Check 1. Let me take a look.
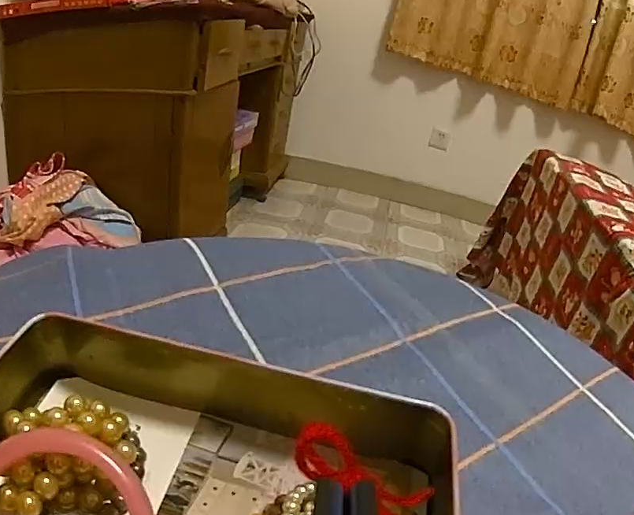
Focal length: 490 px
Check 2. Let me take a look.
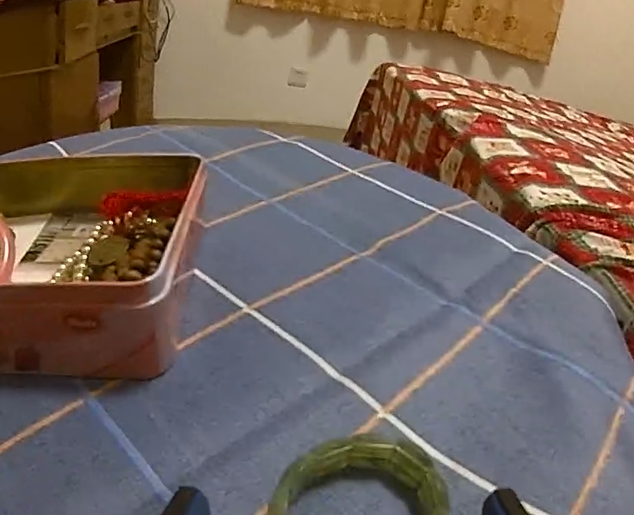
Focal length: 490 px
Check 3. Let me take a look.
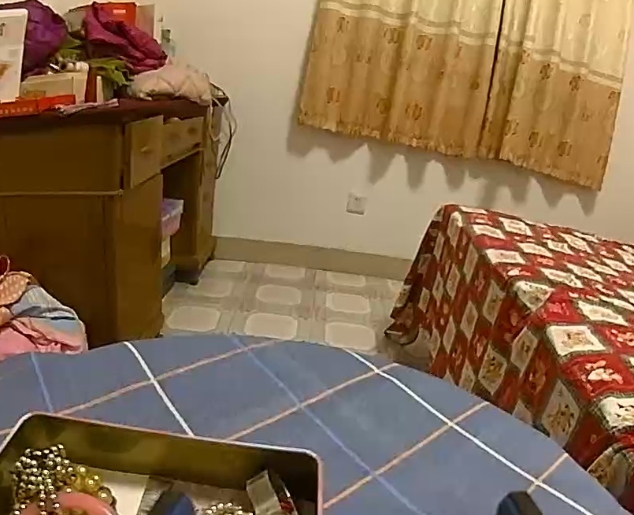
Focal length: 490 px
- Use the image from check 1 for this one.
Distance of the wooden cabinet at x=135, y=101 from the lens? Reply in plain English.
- 106 cm or so.
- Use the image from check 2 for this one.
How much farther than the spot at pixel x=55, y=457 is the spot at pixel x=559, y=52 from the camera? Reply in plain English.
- I'd say 201 cm.
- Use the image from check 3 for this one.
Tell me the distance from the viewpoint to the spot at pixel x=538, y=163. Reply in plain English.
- Looks like 214 cm.
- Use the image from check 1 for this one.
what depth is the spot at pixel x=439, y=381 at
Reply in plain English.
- Somewhere near 27 cm.
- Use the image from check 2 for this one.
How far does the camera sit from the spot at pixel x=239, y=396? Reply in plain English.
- About 19 cm.
